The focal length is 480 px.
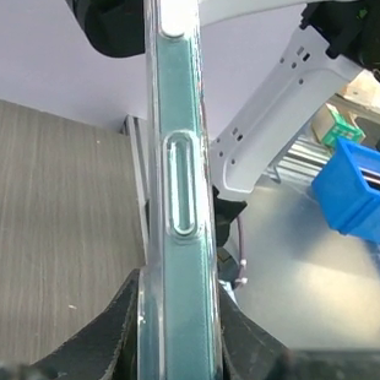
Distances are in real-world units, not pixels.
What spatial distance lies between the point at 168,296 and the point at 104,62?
28.82 inches

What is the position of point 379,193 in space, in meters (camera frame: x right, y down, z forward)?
(0.325, 0.006, 0.827)

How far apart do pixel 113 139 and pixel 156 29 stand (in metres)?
0.706

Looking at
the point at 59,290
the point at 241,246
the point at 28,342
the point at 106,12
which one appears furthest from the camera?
the point at 241,246

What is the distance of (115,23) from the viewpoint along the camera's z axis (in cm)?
29.6

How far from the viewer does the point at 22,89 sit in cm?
76.1

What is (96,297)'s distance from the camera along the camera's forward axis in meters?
0.548

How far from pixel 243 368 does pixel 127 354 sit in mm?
22

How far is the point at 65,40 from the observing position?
2.382 feet

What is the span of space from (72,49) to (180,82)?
2.322 feet

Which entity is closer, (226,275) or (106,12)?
(106,12)

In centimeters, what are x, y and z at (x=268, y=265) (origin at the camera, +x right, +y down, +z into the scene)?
(12.1, 11.6, 73.6)

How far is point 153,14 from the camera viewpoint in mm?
96

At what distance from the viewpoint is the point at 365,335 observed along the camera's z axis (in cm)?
72.1

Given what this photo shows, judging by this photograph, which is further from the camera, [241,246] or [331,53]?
[241,246]

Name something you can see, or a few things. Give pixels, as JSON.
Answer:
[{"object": "clear case", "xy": [183, 188]}]

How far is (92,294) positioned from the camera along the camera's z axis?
547 mm

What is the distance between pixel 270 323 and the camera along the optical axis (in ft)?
2.116
